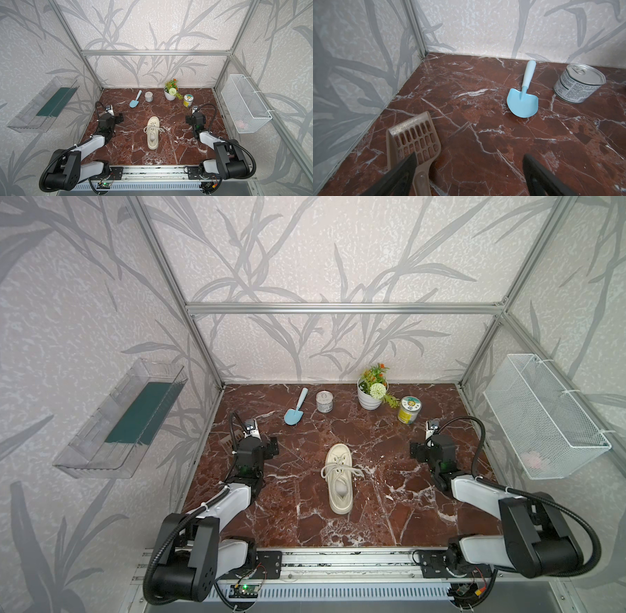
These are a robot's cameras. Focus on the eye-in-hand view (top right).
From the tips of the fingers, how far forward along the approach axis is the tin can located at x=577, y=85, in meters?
0.171
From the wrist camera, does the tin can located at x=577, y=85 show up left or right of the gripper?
right
